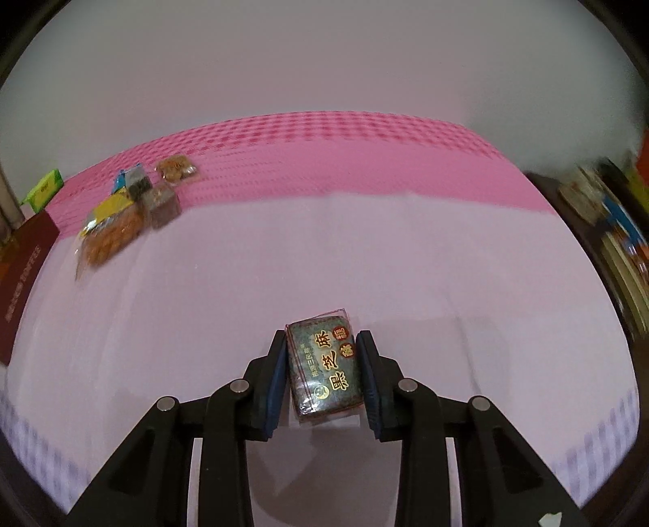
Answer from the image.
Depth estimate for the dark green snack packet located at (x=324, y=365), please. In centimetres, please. 10.0 centimetres
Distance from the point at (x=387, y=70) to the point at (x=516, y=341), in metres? 0.455 metres
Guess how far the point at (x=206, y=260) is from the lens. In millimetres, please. 166 millimetres
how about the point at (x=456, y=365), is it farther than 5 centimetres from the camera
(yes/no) yes
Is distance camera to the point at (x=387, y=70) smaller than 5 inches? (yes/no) no
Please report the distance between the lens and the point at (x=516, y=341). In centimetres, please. 12.1 centimetres
